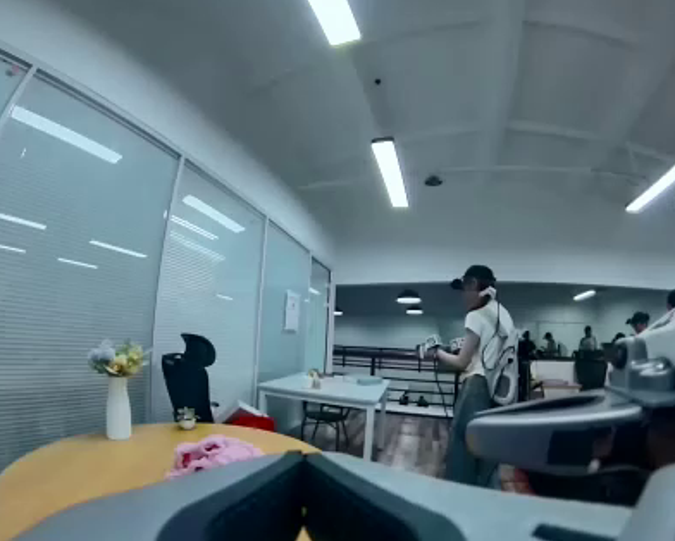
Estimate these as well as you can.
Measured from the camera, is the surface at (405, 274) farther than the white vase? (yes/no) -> Yes.
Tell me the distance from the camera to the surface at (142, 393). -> Around 1.13 m.
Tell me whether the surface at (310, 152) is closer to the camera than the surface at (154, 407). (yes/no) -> No.
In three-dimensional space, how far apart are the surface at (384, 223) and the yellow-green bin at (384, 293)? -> No yellow-green bin visible.
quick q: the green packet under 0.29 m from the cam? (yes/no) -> No green packet in this image.
